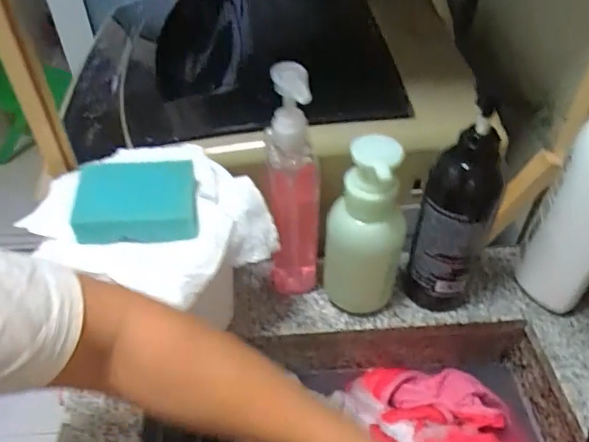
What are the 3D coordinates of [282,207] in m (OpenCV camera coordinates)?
(-0.012, -0.013, 0.509)

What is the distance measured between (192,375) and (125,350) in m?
0.046

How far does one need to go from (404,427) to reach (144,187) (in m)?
0.372

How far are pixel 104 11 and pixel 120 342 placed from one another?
3.038 ft

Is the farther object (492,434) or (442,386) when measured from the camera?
(442,386)

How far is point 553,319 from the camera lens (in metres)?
0.545

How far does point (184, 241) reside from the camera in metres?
0.423

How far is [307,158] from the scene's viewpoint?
18.38 inches

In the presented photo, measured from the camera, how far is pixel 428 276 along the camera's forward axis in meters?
0.513

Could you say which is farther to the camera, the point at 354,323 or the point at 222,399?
the point at 354,323

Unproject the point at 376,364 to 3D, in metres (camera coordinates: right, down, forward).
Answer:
(0.094, 0.166, 0.592)

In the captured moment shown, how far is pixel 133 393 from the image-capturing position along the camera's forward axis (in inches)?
12.68

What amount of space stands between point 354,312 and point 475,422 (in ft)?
0.563

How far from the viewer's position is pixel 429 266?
503mm

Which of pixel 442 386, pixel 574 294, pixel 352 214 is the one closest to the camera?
pixel 352 214

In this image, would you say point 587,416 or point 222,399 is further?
point 587,416

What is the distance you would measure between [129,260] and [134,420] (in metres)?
0.158

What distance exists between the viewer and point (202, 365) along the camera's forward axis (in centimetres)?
32.9

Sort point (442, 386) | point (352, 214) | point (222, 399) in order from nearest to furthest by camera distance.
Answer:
point (222, 399) < point (352, 214) < point (442, 386)

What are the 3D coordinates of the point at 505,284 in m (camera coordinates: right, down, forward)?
(0.235, 0.071, 0.575)

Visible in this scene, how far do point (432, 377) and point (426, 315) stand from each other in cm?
9.8

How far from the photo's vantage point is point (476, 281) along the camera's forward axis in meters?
0.571

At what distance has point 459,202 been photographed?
0.457m
